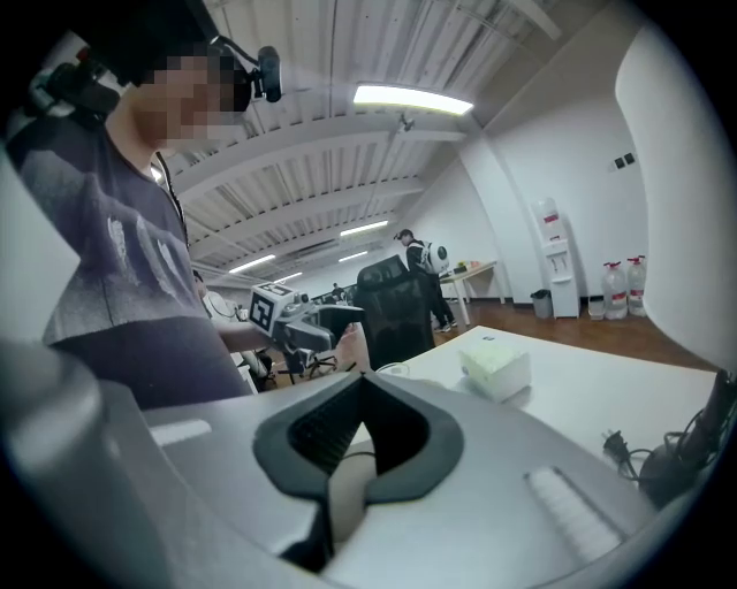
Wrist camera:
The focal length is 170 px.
Does pixel [339, 144] appear closer to the camera than pixel [495, 238] in this picture?
yes

Compute the depth of pixel [365, 295] in camera coordinates. In m, please.
1.10m

What's the camera's distance to pixel [521, 258], in m?
1.84m

Out of pixel [469, 140] and pixel [485, 242], which is closer in?
pixel [469, 140]

Estimate the camera's range to pixel [371, 152]. In m, please.
2.30m

